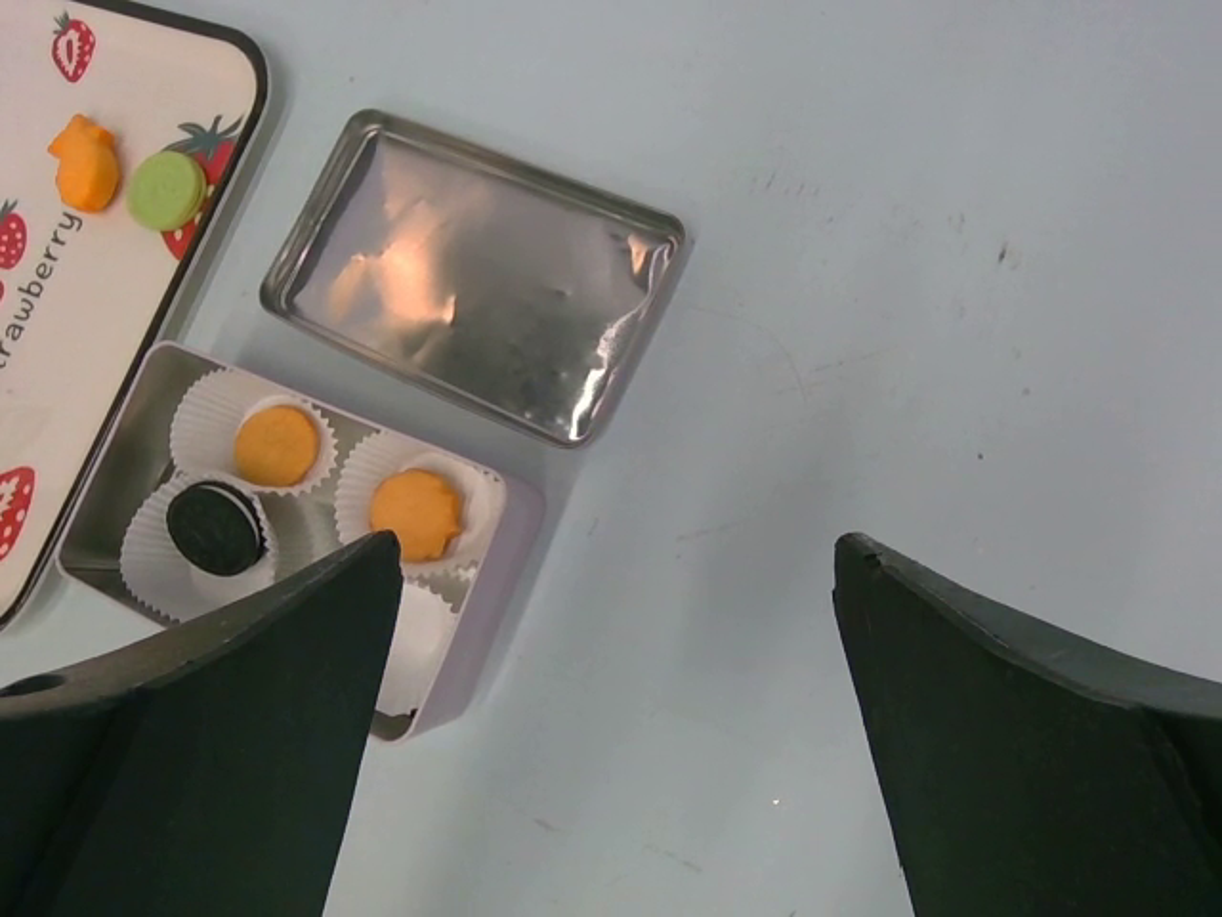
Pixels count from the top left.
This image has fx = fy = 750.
The depth of the green disc at column 167, row 190 is 40 cm.
The lid at column 506, row 285 measures 12 cm across.
Looking through the camera, the lid at column 506, row 285 is about 36 cm away.
